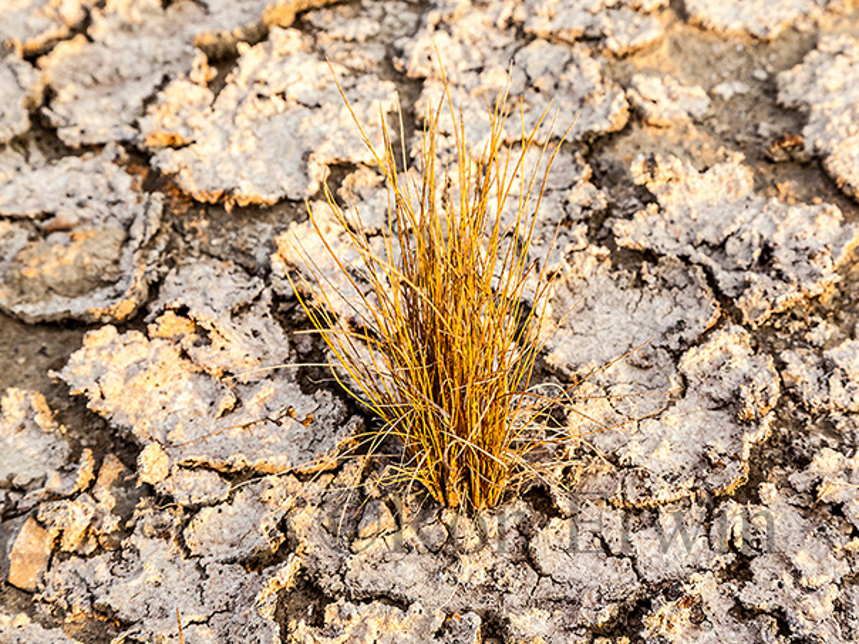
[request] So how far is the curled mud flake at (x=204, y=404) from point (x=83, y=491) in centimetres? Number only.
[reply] 5
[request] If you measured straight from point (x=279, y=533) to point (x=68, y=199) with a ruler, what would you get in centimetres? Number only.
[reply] 18
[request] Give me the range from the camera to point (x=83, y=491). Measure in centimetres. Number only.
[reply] 36
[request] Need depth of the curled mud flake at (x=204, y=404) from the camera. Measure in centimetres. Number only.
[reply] 38
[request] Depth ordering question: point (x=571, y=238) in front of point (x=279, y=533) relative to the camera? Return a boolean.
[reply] false
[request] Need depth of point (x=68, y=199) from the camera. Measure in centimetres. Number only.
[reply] 44
